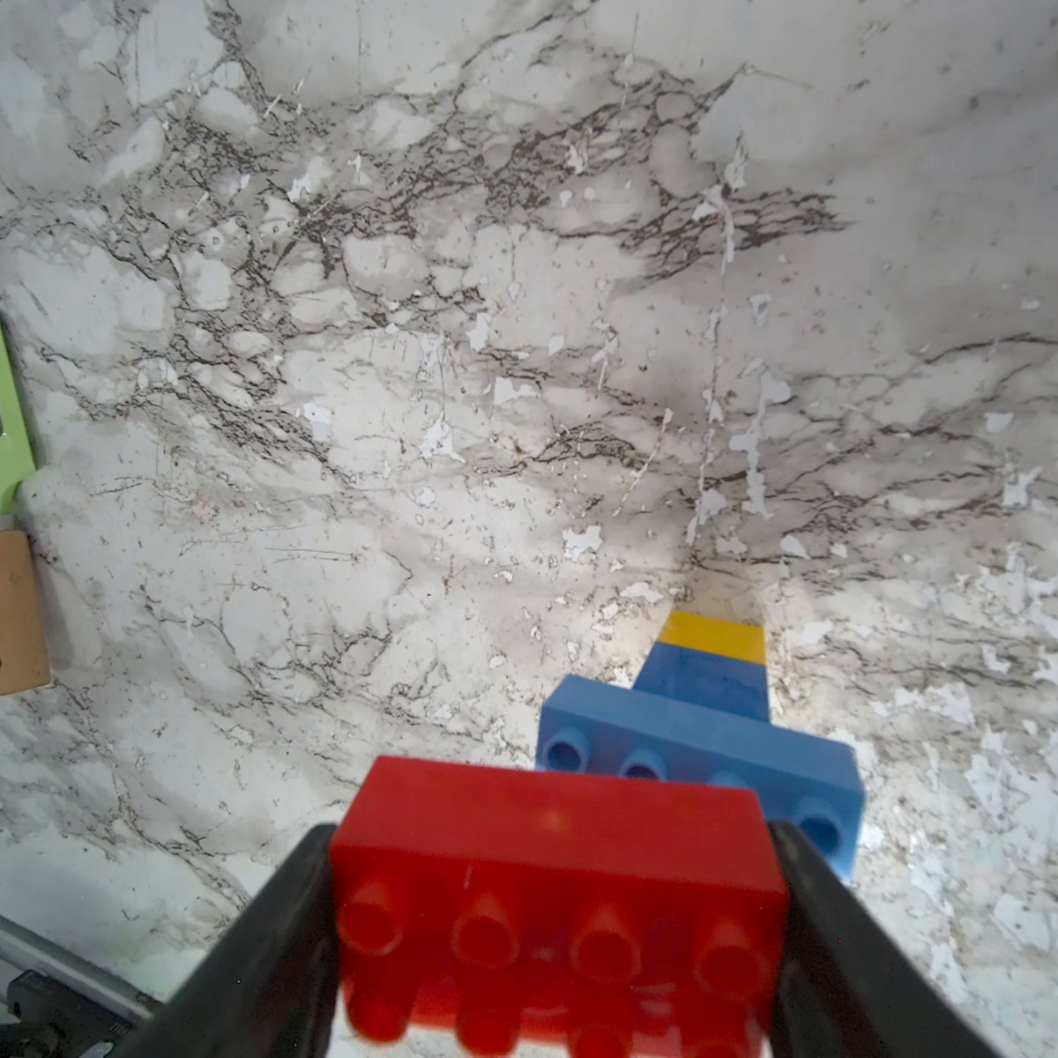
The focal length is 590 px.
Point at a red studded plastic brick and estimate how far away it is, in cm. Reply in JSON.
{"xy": [557, 909], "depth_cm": 7.1}
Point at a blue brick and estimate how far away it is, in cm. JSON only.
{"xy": [610, 729], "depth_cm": 10.8}
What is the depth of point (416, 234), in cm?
23.2
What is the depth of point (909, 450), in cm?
18.4
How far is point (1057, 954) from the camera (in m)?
0.184
